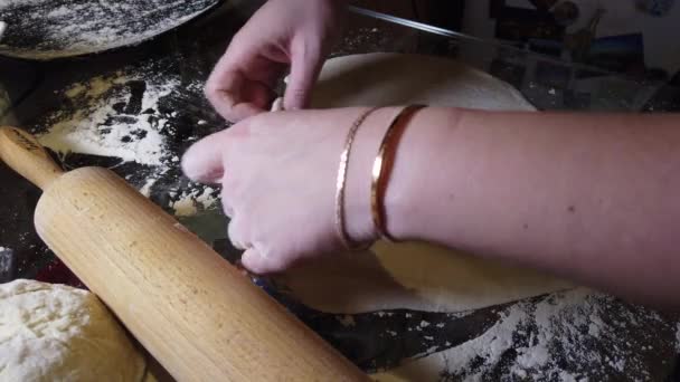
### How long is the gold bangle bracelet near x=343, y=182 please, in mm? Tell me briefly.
About 66 millimetres.

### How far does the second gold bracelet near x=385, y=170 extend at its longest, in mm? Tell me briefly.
Looks like 59 millimetres.

